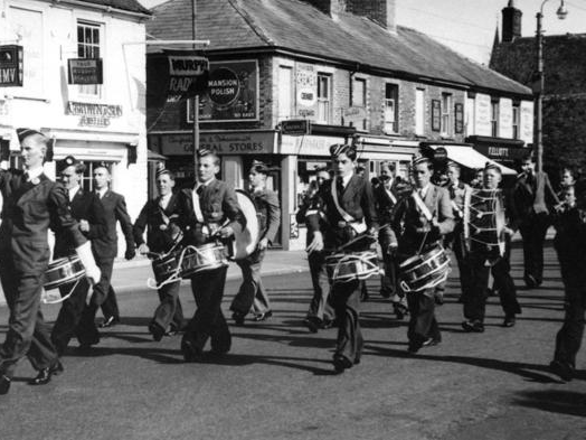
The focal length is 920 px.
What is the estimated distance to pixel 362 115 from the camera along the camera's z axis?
30.6 meters

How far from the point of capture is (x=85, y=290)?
861 centimetres

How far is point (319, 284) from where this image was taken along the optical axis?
36.7 feet

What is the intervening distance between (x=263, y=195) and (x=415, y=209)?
9.60ft

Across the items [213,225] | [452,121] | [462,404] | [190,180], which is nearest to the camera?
[462,404]

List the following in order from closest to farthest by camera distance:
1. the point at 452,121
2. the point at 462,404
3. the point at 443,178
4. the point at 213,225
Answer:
1. the point at 462,404
2. the point at 213,225
3. the point at 443,178
4. the point at 452,121

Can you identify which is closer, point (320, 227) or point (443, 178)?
point (320, 227)

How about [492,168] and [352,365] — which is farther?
[492,168]

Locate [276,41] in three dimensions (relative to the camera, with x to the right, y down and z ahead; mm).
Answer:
(-506, -5537, 28496)

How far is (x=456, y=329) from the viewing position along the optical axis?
439 inches

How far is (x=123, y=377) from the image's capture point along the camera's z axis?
8.12 metres

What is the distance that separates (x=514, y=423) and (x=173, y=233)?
16.9 ft

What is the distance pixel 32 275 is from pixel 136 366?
173 centimetres

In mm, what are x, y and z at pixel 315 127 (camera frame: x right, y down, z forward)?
(747, -3027, 29873)

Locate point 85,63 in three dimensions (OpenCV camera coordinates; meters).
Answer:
(-4.87, -3.68, 21.37)

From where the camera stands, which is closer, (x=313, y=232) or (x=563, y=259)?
(x=563, y=259)

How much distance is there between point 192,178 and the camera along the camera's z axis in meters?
29.0

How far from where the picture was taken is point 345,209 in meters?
8.60

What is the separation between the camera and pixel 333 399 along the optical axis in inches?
287

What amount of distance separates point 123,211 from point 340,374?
13.8 ft

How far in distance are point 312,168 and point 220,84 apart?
171 inches

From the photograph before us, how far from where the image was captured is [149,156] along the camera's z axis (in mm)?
26262

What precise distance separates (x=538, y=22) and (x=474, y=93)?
273 inches
